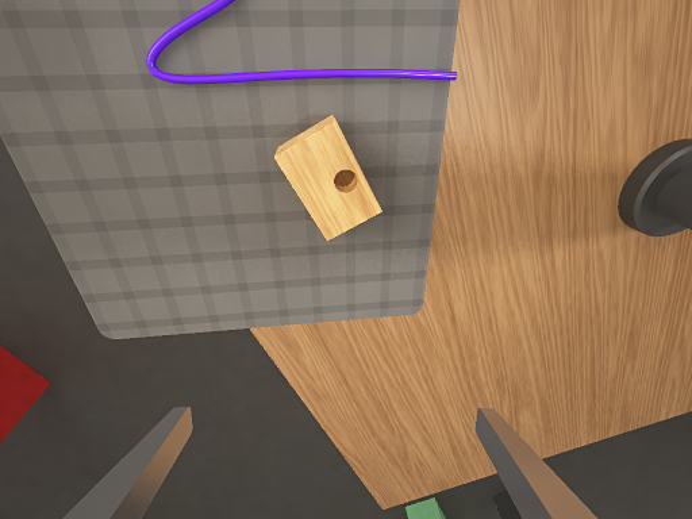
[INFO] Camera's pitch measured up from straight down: 29 degrees
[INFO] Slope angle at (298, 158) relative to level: 0 degrees
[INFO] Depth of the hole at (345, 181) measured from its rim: 1.7 cm
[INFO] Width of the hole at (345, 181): 1.7 cm
